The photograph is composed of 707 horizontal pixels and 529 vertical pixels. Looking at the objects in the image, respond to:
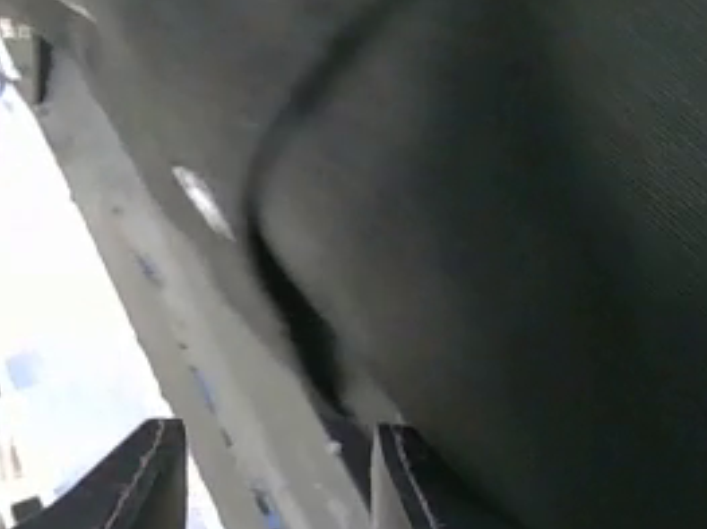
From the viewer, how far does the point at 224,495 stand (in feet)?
1.118

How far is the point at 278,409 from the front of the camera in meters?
0.283

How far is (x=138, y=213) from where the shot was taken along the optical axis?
34.1cm

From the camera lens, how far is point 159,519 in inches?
4.54

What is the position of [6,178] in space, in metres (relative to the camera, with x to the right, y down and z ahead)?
(-0.175, -0.043, 0.524)

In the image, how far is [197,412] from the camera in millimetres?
338

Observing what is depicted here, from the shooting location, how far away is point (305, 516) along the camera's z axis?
0.936 ft

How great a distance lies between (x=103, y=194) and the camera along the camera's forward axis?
372mm

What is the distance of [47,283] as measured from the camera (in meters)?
0.512

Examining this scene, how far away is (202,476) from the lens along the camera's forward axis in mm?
356
